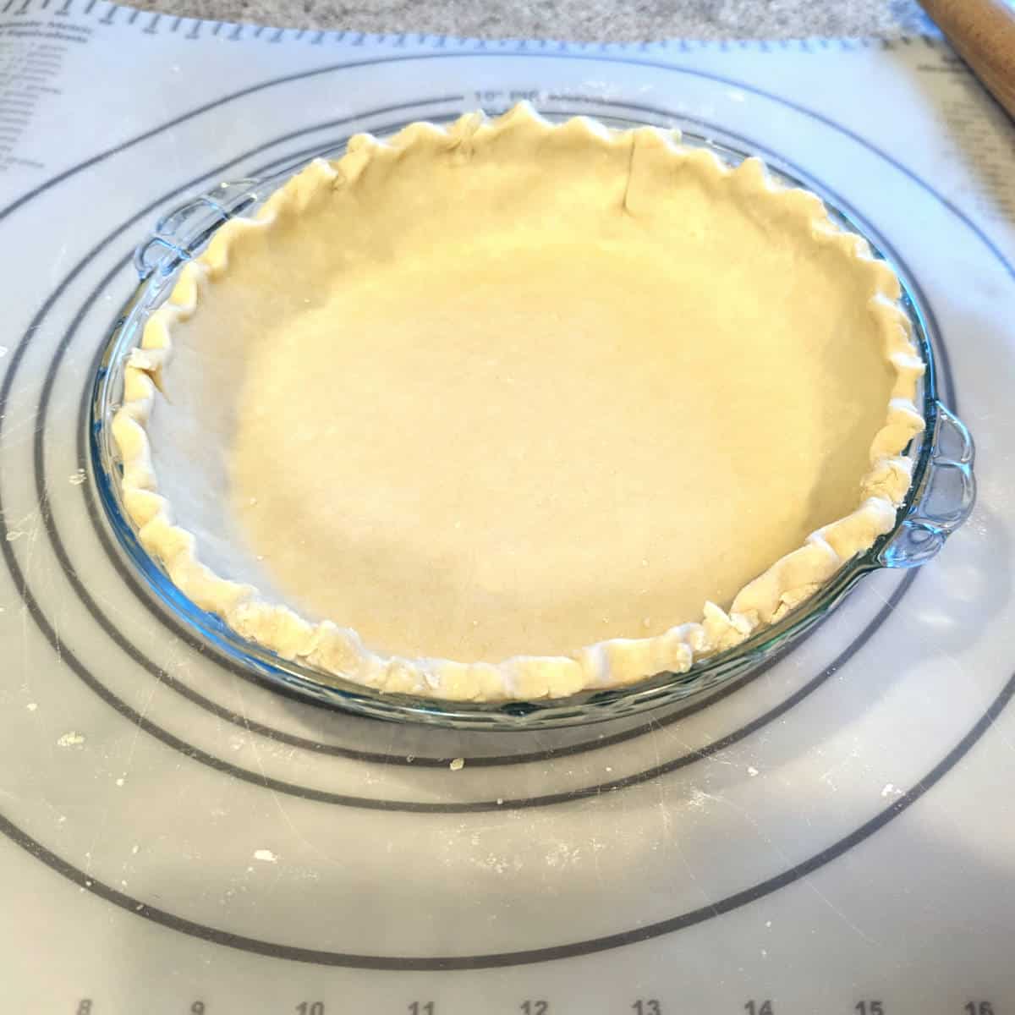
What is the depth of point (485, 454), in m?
0.265
